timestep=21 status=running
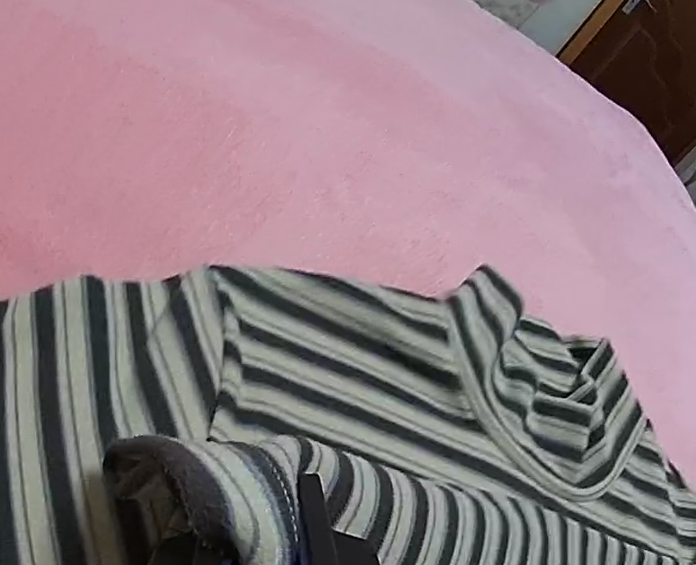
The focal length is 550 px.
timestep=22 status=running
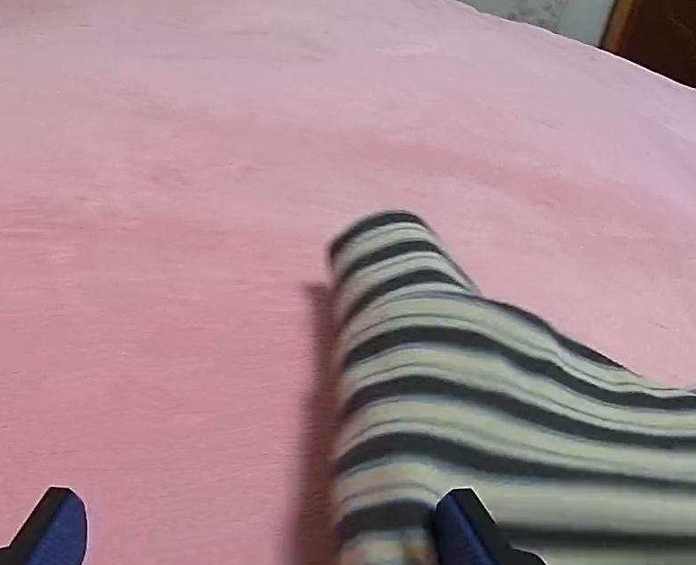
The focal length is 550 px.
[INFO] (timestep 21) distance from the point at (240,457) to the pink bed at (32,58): 10 inches
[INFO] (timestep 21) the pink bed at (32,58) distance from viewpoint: 10 inches
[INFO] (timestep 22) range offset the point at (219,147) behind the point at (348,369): 7 inches
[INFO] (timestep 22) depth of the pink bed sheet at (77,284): 9 inches
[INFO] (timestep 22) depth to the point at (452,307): 7 inches
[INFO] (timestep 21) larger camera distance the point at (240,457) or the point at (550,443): The point at (550,443)
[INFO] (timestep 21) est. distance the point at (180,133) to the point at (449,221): 7 inches
